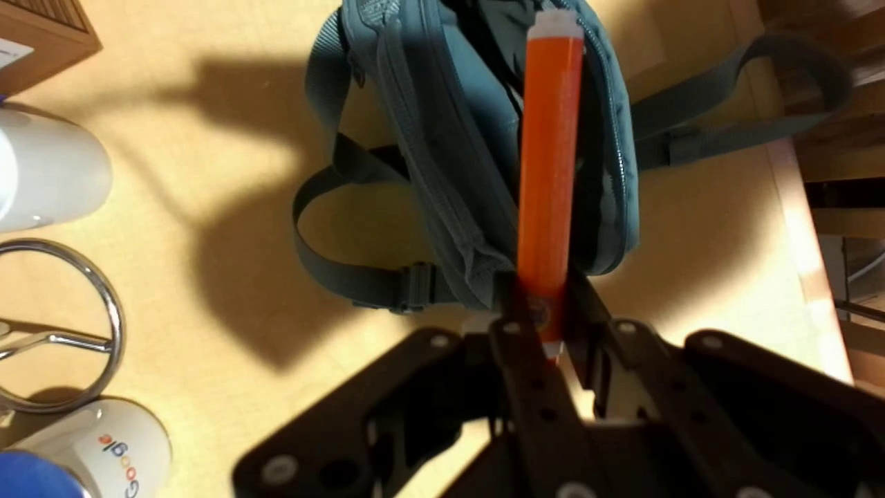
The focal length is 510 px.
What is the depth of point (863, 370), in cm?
38.4
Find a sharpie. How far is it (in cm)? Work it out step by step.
Location: (550, 139)
Edges: (520, 183), (573, 187)
Size in pixels = √((573 - 520)² + (187 - 183)²) = 53 px
Real size ≈ 1.6 cm
Distance = focal length · real size / size in pixels = 510 · 1.6 / 53 = 15.4 cm
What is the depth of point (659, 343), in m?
0.12
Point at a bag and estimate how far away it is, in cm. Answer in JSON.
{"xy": [443, 159], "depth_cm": 22.4}
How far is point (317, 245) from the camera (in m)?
0.38
